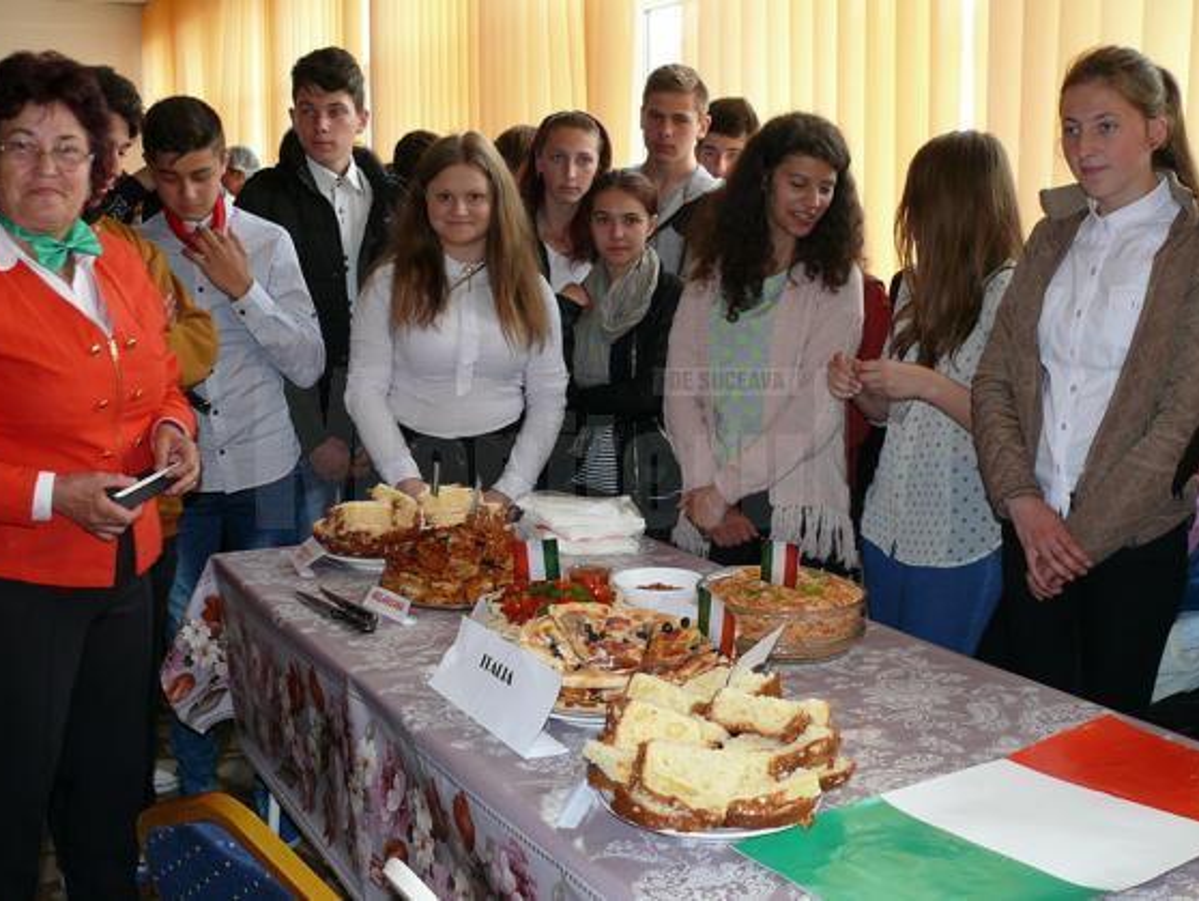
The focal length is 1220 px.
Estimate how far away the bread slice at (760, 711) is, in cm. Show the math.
Edge pixels: (709, 705), (808, 725)
Real size: about 9.7 cm
Size in the image = sqrt((808 - 709)^2 + (725 - 705)^2) = 101 px
Depth = focal length * real size / size in the image = 1220 * 9.7 / 101 = 117.2 cm
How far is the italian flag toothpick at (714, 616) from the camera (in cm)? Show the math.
Edge pixels: (702, 583), (729, 657)
Real size: about 9.2 cm
Size in the image = sqrt((729 - 702)^2 + (657 - 583)^2) = 79 px
Depth = focal length * real size / size in the image = 1220 * 9.2 / 79 = 142.1 cm
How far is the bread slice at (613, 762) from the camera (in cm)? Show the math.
Edge pixels: (583, 755), (637, 755)
Real size: about 4.9 cm
Size in the image = 637 - 583 = 54 px
Depth = focal length * real size / size in the image = 1220 * 4.9 / 54 = 110.7 cm
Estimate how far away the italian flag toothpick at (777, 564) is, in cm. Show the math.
Edge pixels: (780, 541), (780, 586)
Real size: about 5.9 cm
Size in the image = 586 - 541 = 45 px
Depth = focal length * real size / size in the image = 1220 * 5.9 / 45 = 160.0 cm
